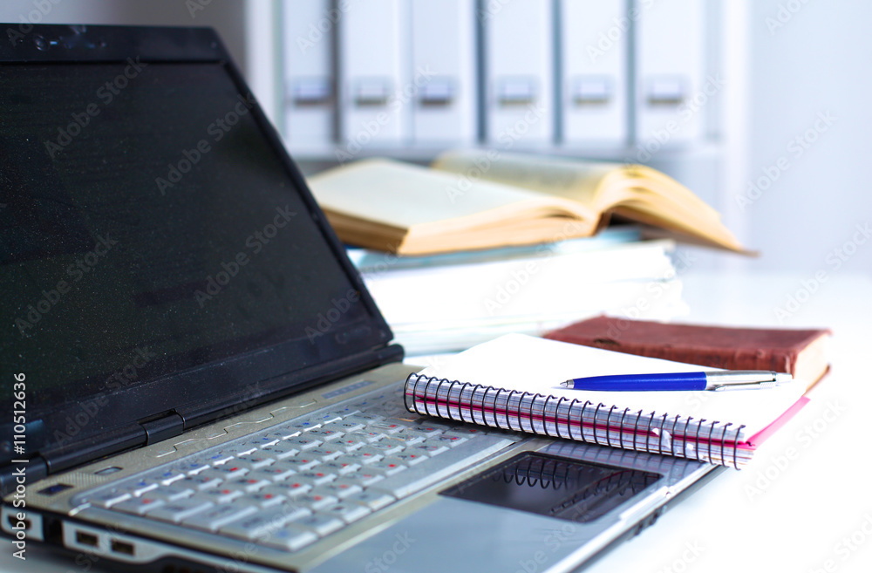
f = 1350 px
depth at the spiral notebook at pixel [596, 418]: 65.8 centimetres
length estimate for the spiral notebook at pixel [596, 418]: 18.7 centimetres
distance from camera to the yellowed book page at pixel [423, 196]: 104.2 centimetres
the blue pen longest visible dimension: 12.0 centimetres
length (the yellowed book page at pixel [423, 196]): 21.8 centimetres
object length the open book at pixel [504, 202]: 31.5 centimetres
